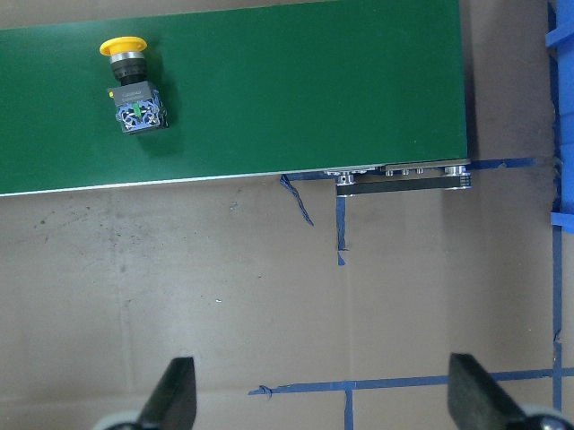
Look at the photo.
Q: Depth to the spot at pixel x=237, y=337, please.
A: It's about 468 millimeters away.
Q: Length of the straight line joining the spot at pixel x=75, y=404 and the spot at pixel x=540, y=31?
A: They're about 658 millimeters apart.
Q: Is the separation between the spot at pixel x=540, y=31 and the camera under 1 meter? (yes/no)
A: Yes
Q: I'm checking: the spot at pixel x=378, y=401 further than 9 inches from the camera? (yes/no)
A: Yes
